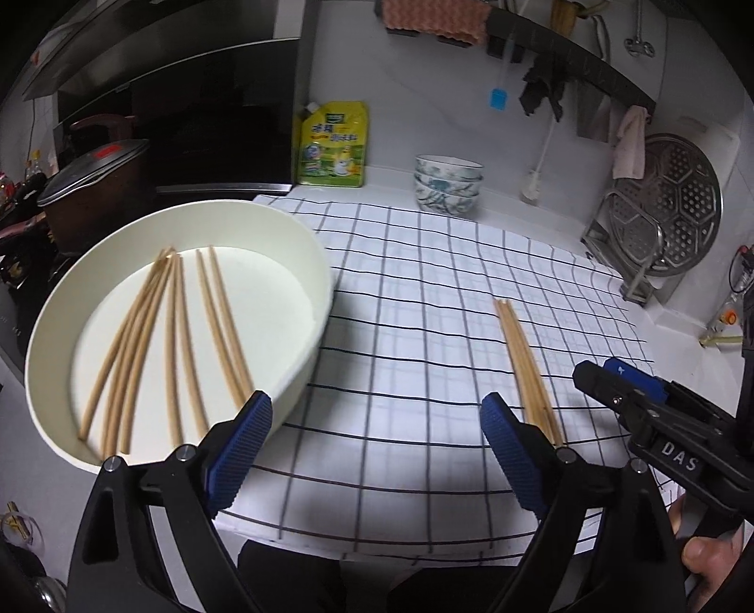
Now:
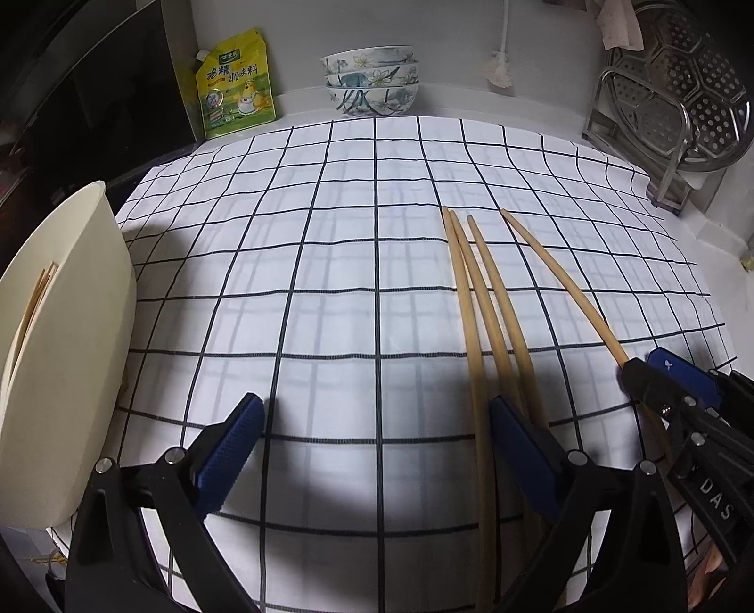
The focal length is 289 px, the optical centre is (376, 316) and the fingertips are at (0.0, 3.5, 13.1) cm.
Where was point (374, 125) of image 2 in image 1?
[449, 223]
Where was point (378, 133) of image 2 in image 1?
[451, 231]
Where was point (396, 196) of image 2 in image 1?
[469, 284]
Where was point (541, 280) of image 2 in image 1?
[544, 343]
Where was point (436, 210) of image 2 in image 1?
[490, 297]
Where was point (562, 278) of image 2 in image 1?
[555, 344]
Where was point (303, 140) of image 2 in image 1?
[399, 222]
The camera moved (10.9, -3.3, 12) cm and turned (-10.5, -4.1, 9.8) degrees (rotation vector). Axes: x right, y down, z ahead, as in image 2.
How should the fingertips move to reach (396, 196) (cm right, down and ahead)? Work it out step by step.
Same point in image 1: (469, 284)
Lens distortion: small
Without the rotation = (469, 284) rotated by (10.5, 4.1, -9.8) degrees = (485, 209)
Shift in x = 485 - 396 = 89 px
Pixels from centre = 485 - 376 = 109 px
Depth = (focal length * move right - pixels from centre * move ahead) / shift = (289 * 10.9 - 109 * 12) / 89 = (3150.1 - 1308) / 89 = 1842.1 / 89 = 20.7 cm
Right of the camera: about 1.5 cm
Down from the camera: about -9.1 cm
From the fingertips = (right, down, depth) - fingertips = (1.5, -9.1, 20.7) - (0.0, 3.5, 13.1) = (1.5, -12.6, 7.6) cm
Would closing now pinch that exact spot? no
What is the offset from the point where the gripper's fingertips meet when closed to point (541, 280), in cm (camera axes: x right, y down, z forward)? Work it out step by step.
Same point in image 1: (544, 343)
Lens distortion: too large to triangulate
Depth by eye: about 15.3 cm
Right of the camera: about 9.9 cm
Down from the camera: about -2.1 cm
From the fingertips = (right, down, depth) - fingertips = (9.9, -2.1, 15.3) - (0.0, 3.5, 13.1) = (9.9, -5.6, 2.2) cm
Would closing now pinch that exact spot? no
